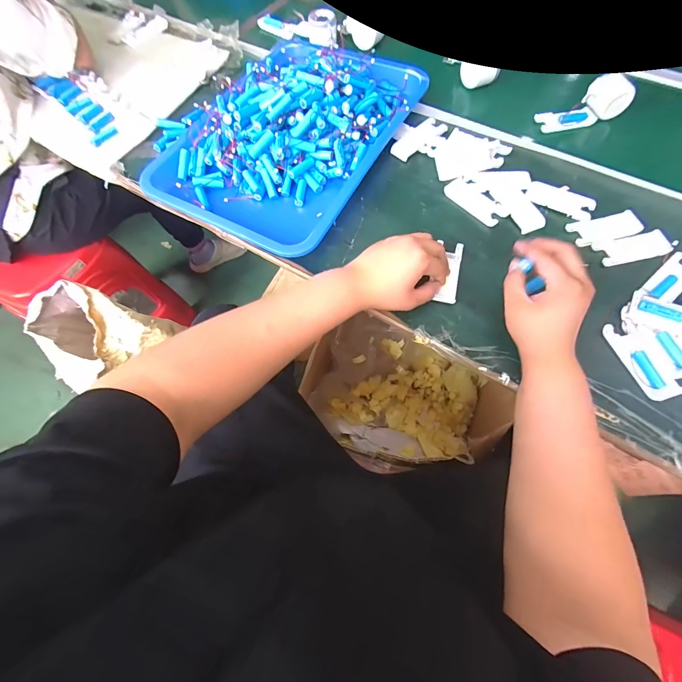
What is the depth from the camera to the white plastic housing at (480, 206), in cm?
55.5
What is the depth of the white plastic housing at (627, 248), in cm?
50.4
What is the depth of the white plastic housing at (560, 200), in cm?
54.5
